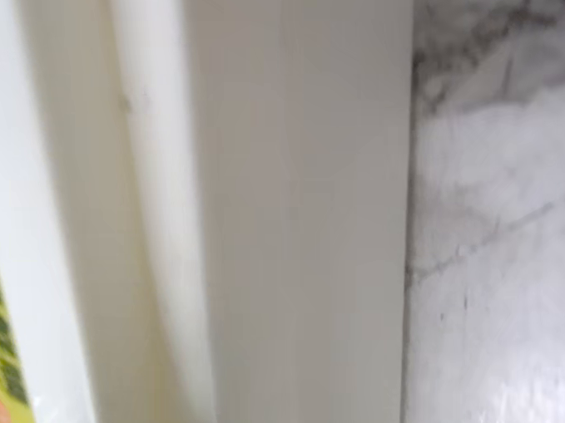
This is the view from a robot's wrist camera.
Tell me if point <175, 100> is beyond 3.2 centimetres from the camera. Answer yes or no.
yes

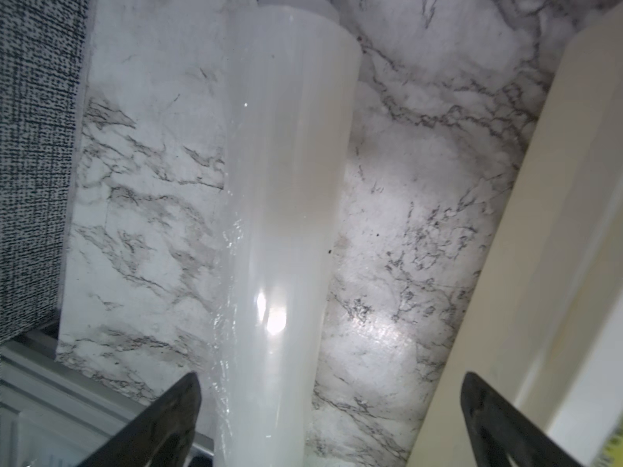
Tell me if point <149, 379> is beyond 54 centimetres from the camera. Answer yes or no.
no

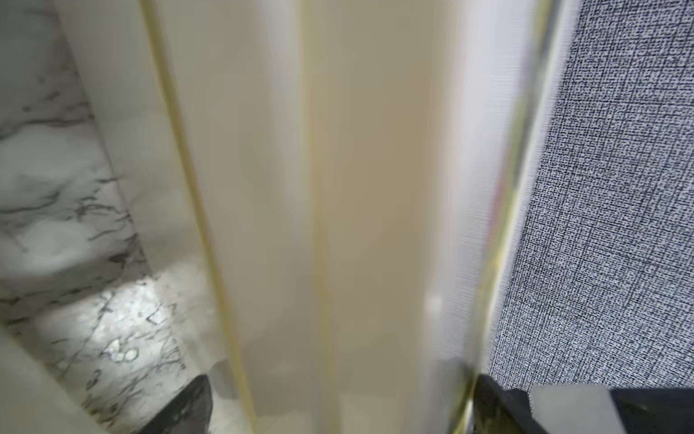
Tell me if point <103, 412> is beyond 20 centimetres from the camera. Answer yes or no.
no

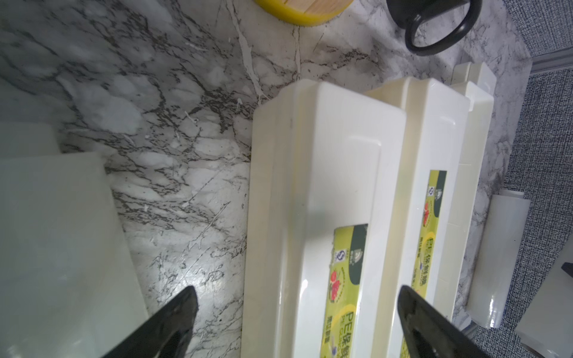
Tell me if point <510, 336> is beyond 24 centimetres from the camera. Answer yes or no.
yes

